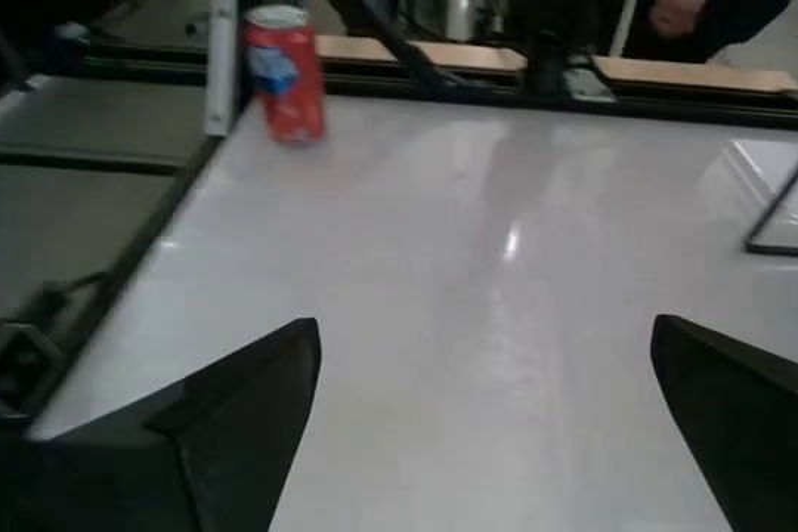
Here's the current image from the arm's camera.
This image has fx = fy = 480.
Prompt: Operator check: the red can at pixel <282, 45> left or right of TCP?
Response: left

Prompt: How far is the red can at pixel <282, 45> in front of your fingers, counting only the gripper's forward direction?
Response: 37.8 cm

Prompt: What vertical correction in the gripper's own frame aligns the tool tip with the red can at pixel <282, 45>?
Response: up 8.8 cm

